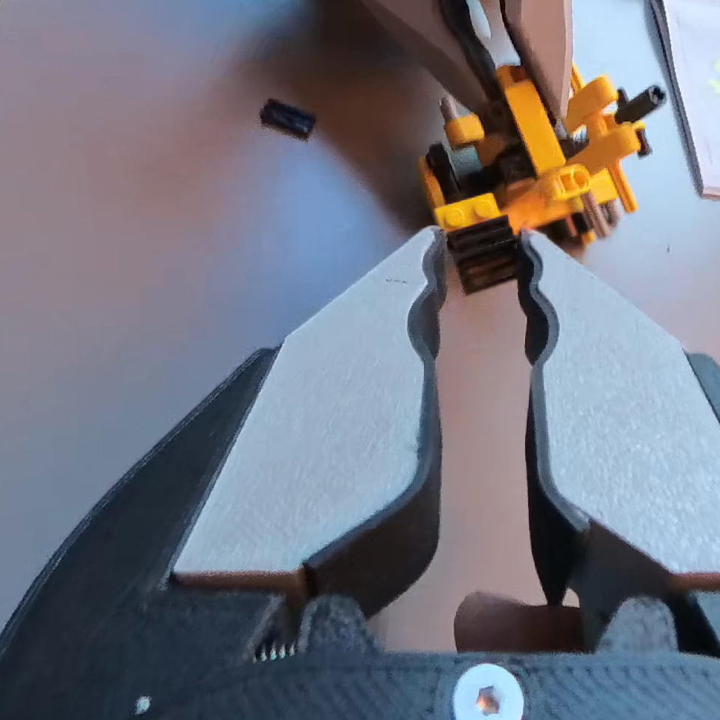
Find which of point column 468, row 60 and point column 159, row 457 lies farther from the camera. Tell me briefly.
Point column 468, row 60 is more distant.
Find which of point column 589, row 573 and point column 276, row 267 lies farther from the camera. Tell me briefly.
Point column 276, row 267 is more distant.
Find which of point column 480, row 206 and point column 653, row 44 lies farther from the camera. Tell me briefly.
Point column 653, row 44 is more distant.
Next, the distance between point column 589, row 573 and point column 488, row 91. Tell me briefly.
The distance is about 5.0 inches.
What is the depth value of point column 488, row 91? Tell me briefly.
Approximately 6.0 inches.
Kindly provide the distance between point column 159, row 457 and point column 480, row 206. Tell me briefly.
That's roughly 3.9 inches.
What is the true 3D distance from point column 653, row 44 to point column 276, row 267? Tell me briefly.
Straight line: 7.7 inches.
